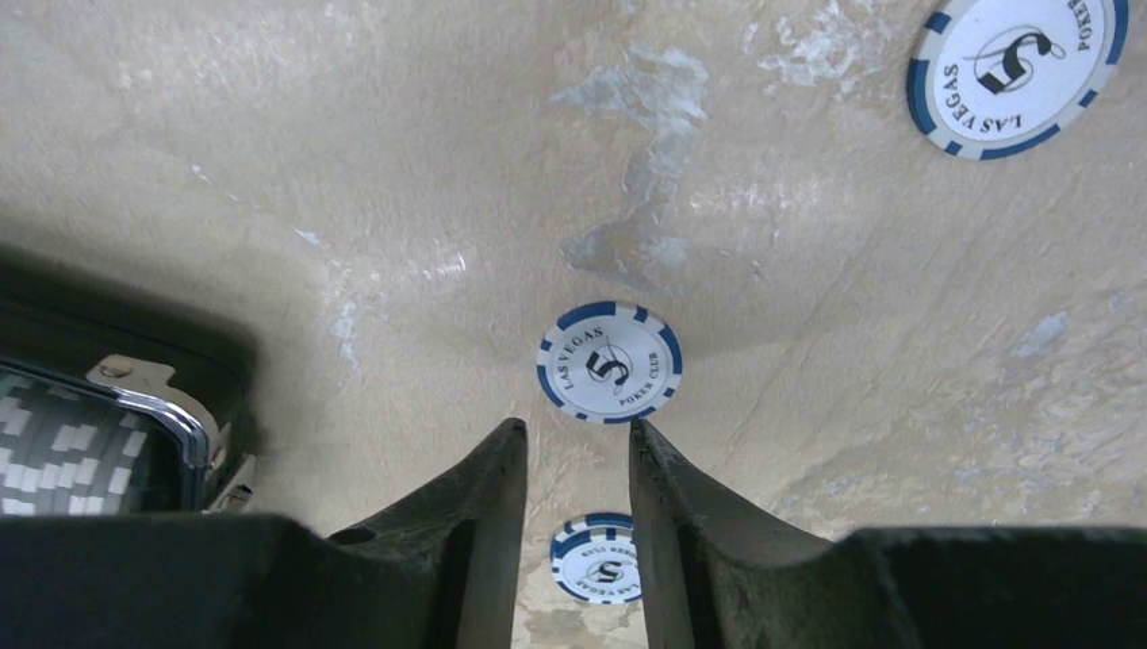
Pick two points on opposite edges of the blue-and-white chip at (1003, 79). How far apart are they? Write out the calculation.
True span ≈ 4.1 cm
Edges: (908, 79), (1108, 79)
Span in the image = 1108 − 908 = 200 px
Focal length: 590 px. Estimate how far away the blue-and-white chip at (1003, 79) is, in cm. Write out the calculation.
Depth = focal length × true span / span in the image = 590 × 4.1 / 200 = 12.1 cm
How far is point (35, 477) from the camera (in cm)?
13.0
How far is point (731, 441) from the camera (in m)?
0.179
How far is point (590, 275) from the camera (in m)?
0.150
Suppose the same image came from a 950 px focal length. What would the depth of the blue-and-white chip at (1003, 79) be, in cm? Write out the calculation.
Depth = focal length × true span / span in the image = 950 × 4.1 / 200 = 19.5 cm
